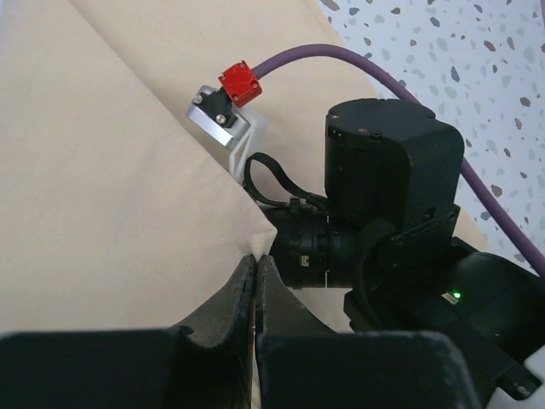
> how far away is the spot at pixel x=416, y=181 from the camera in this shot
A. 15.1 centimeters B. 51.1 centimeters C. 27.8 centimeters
A. 15.1 centimeters
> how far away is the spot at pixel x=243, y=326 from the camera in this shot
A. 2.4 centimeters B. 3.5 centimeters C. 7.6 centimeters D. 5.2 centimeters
C. 7.6 centimeters
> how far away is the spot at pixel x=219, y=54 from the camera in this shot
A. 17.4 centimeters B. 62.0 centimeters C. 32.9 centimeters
C. 32.9 centimeters
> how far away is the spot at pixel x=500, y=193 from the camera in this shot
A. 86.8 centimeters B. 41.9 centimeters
B. 41.9 centimeters
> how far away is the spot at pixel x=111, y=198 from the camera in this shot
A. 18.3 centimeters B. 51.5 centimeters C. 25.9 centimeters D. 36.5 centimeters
C. 25.9 centimeters
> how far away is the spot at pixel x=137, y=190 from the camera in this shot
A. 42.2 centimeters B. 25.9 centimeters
B. 25.9 centimeters
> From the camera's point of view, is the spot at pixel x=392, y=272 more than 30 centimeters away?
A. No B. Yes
A. No
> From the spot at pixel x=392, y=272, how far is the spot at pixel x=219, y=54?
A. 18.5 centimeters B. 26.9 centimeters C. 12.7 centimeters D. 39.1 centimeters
B. 26.9 centimeters
